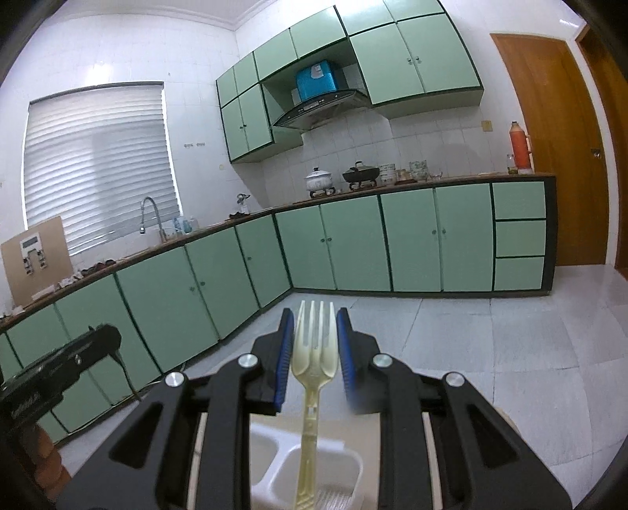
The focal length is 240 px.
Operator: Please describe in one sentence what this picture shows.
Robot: A gripper holds a pale yellow fork upright in a white-tiled kitchen with green cabinets, a dark countertop, a window with blinds and a wooden door.
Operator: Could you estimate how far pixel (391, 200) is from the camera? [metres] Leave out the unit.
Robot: 1.443
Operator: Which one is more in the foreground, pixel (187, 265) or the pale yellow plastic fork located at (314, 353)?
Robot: pale yellow plastic fork located at (314, 353)
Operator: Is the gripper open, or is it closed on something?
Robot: Closed on a fork
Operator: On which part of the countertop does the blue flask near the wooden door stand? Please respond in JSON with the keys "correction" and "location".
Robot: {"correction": "The flask near the wooden door is orange-red, not blue.", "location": "near the right end of the countertop"}
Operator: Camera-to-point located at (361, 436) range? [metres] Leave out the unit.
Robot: 0.278
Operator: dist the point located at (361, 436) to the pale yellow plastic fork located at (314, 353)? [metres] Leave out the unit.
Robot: 0.280
